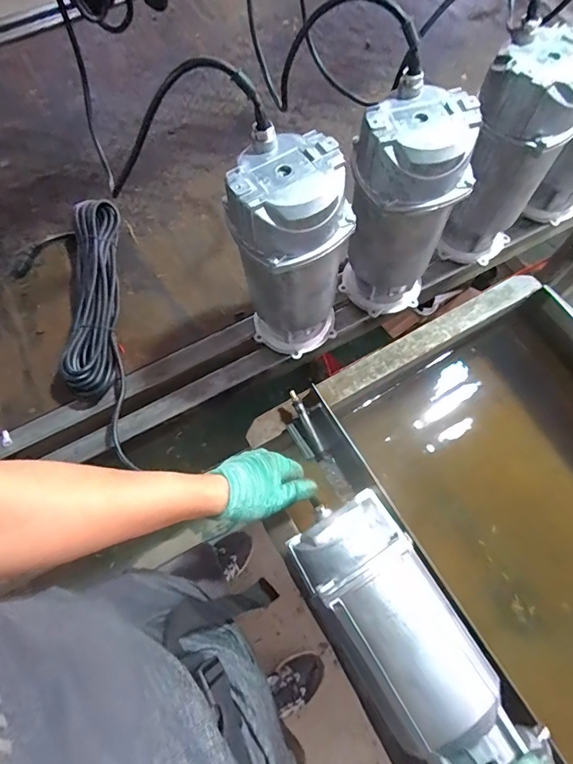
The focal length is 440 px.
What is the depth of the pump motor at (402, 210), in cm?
59.8
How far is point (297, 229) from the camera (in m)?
0.520
